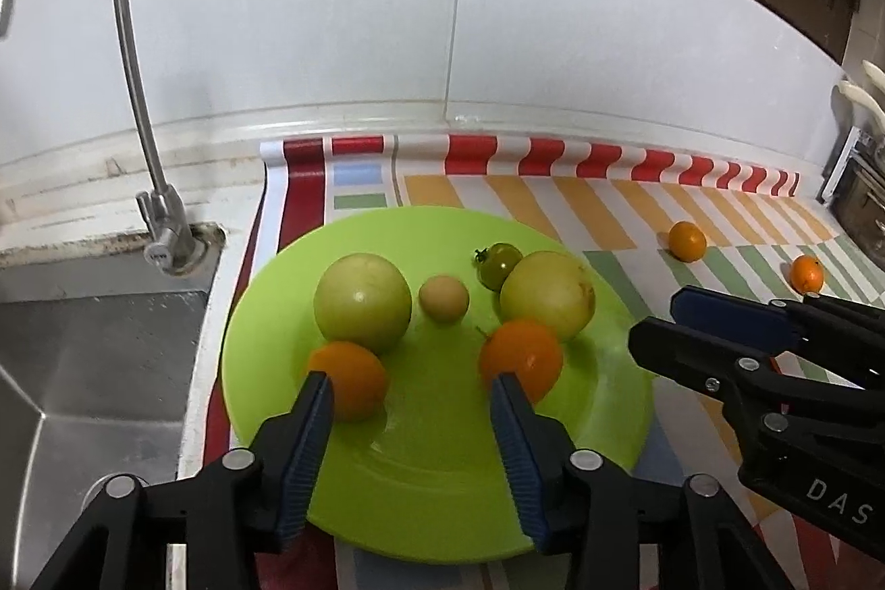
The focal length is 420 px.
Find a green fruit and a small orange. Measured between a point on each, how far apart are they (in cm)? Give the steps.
Green fruit: at (362, 303), depth ≈ 18.4 cm
Small orange: at (358, 377), depth ≈ 16.7 cm
Gap in the image plane ≈ 2.9 cm
Depth gap = 18.4 - 16.7 = 1.7 cm
Straight-line distance = √(gap in the image plane² + depth gap²) = √(2.9² + 1.7²) = 3.4 cm
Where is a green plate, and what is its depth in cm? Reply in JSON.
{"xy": [410, 480], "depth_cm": 15.5}
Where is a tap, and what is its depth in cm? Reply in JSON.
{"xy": [174, 248], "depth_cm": 24.6}
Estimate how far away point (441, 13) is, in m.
0.275
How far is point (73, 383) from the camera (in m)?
0.196
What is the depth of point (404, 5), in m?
0.266
